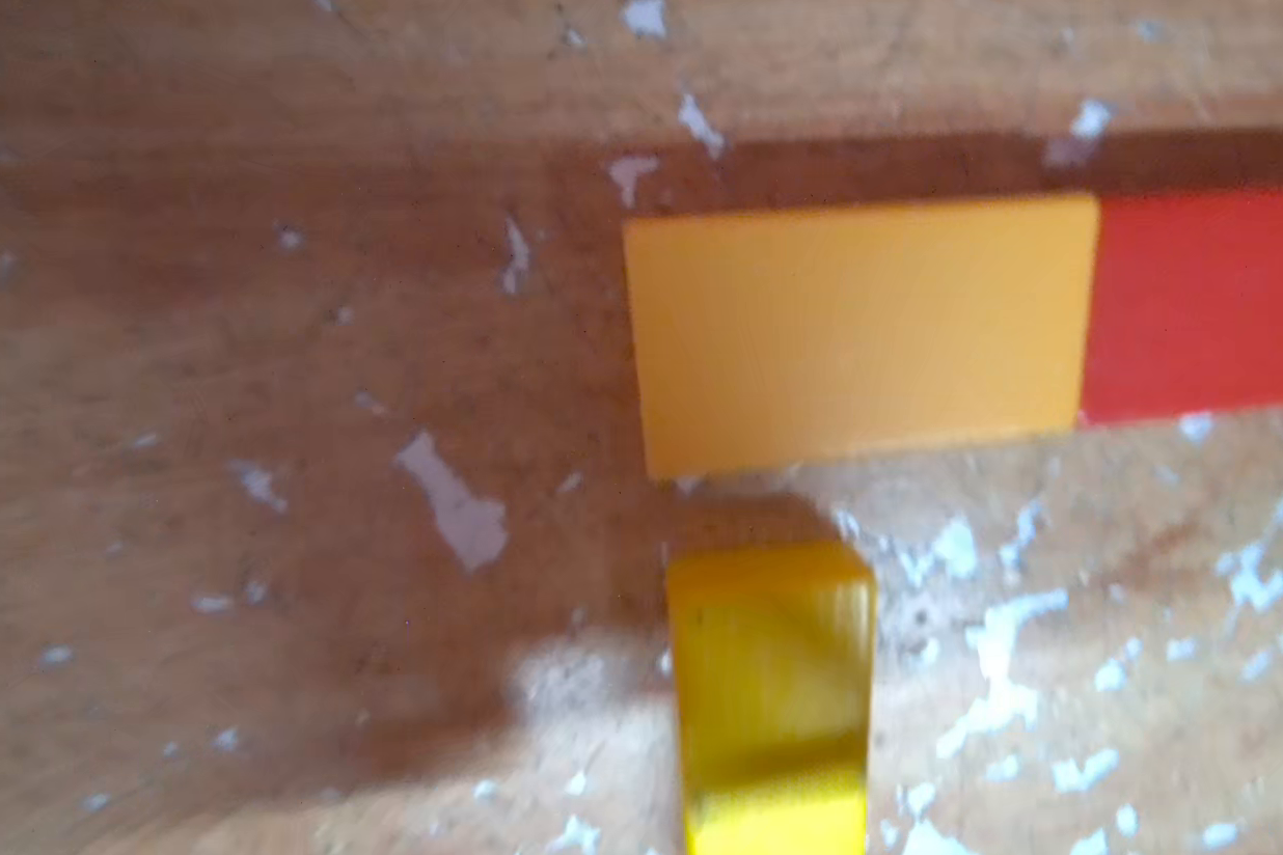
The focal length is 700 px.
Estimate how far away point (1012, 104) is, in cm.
9.7
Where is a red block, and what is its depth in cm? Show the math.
Location: (1261, 301)
Opposite edges: (1265, 190), (1278, 406)
Apparent size = √((1278 - 1265)² + (406 - 190)²) = 216 px
True size ≈ 2.9 cm
Distance from the camera = focal length · true size / apparent size = 700 · 2.9 / 216 = 9.4 cm
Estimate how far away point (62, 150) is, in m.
0.077
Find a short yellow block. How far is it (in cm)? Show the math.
Location: (769, 811)
Opposite edges: (683, 815), (866, 803)
Apparent size = √((866 - 683)² + (815 - 803)²) = 183 px
True size ≈ 2.9 cm
Distance from the camera = focal length · true size / apparent size = 700 · 2.9 / 183 = 11.1 cm
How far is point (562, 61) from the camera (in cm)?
8.4
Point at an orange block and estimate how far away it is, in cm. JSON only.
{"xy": [862, 331], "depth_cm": 8.8}
